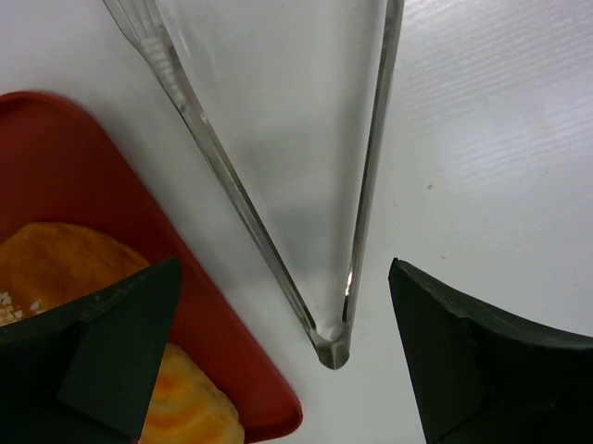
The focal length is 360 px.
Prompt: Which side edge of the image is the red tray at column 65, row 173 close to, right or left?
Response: left

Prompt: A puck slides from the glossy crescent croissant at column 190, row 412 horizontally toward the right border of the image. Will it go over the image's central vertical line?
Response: yes

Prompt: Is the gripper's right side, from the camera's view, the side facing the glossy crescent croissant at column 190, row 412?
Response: no

